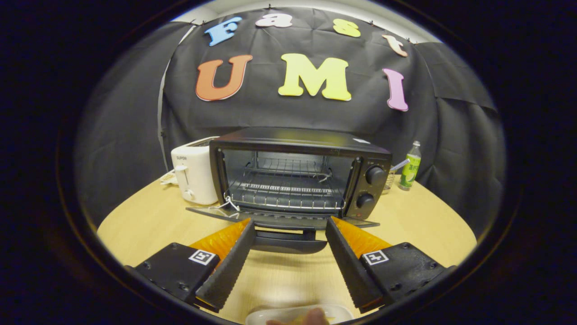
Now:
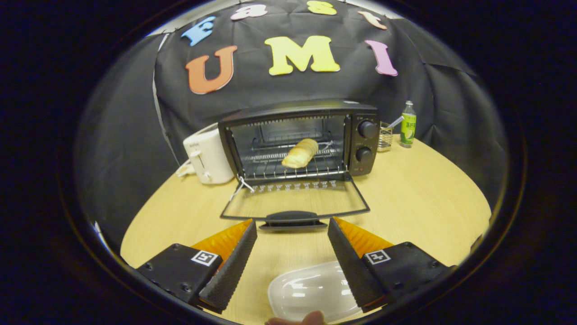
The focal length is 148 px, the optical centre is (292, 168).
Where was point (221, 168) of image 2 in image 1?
[206, 189]
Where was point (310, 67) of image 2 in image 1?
[321, 92]
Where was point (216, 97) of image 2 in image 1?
[218, 107]
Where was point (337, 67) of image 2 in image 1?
[348, 97]
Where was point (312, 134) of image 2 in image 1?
[310, 167]
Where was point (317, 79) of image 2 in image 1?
[325, 106]
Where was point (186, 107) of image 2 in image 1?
[187, 111]
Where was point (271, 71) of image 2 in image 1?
[280, 90]
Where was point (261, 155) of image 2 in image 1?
[252, 184]
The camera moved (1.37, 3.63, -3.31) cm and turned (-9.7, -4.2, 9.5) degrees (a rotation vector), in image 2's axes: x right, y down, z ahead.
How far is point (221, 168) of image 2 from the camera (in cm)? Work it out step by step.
Same point in image 1: (206, 189)
Lens distortion: too large to triangulate
Estimated depth ≈ 35.5 cm
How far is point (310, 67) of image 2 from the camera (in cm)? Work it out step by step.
Same point in image 1: (321, 92)
Lens distortion: too large to triangulate
Estimated depth ≈ 52.5 cm
